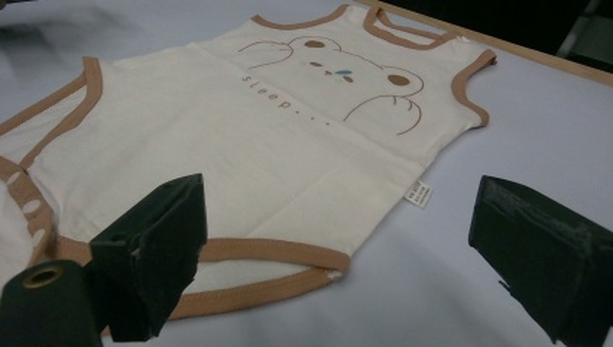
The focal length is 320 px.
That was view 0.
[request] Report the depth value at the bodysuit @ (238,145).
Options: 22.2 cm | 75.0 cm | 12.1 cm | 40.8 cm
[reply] 22.2 cm
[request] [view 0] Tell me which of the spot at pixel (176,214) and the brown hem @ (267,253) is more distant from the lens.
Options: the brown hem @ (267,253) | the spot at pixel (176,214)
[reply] the brown hem @ (267,253)
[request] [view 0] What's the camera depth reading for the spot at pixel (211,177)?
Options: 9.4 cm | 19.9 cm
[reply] 19.9 cm
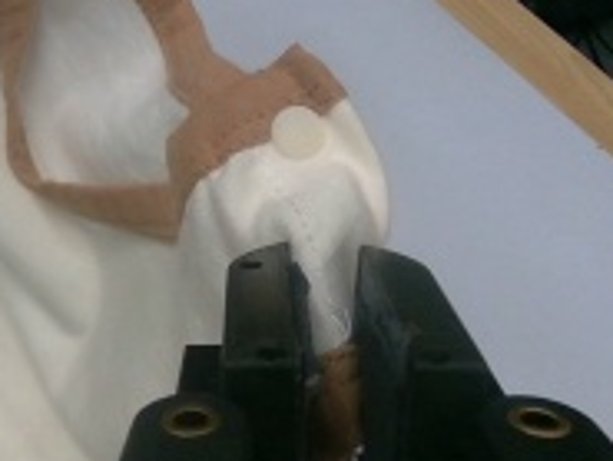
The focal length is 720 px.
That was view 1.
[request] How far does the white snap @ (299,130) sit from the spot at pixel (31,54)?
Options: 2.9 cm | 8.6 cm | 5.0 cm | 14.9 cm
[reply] 8.6 cm
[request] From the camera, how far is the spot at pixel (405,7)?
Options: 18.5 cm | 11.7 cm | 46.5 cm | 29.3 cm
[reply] 46.5 cm
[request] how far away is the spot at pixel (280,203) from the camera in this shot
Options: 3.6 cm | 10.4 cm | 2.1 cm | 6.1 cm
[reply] 10.4 cm
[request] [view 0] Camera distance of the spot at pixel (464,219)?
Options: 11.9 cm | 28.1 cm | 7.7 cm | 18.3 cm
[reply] 18.3 cm
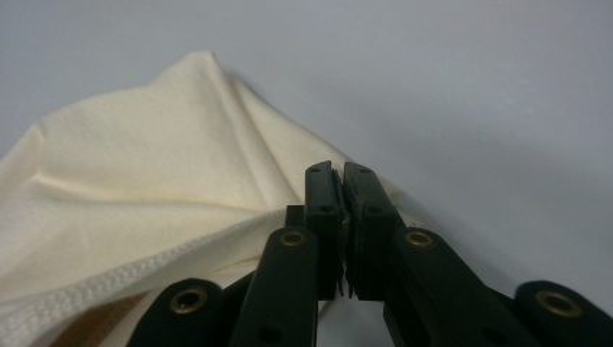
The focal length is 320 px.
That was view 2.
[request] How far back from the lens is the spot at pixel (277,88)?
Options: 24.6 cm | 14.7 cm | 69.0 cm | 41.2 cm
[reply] 14.7 cm
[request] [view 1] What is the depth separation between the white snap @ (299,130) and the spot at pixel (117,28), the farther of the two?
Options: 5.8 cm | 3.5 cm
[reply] 3.5 cm
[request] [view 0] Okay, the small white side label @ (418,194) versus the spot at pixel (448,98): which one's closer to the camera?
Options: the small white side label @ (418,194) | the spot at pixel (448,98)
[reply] the small white side label @ (418,194)
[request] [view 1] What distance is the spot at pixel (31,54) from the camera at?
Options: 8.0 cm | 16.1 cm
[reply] 16.1 cm
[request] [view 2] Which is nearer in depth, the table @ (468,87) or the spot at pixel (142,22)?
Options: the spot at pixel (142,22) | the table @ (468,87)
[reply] the table @ (468,87)
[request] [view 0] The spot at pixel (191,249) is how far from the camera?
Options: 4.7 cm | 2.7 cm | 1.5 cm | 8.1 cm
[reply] 8.1 cm
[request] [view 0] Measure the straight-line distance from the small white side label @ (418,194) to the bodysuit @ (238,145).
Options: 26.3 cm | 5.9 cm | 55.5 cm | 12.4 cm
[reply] 12.4 cm
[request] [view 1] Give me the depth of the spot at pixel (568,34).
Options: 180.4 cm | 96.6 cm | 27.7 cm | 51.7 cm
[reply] 180.4 cm
